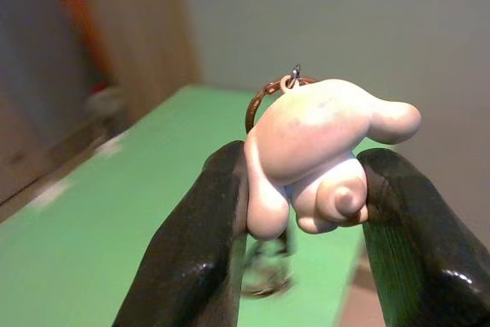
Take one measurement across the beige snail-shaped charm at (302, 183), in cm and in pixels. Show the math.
Physical span ≈ 4.3 cm
Edges: (272, 238), (357, 86)
Apparent span = √((357 − 272)² + (238 − 86)²) = 174 px
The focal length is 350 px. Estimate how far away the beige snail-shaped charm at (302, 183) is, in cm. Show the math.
Distance from the camera = focal length × physical span ÷ apparent span = 350 × 4.3 ÷ 174 = 8.6 cm
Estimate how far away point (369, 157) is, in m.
0.08
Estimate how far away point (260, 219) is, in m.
0.08
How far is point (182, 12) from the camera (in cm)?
73.8
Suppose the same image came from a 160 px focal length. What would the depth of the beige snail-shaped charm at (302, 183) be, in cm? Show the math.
Distance from the camera = focal length × physical span ÷ apparent span = 160 × 4.3 ÷ 174 = 4.0 cm
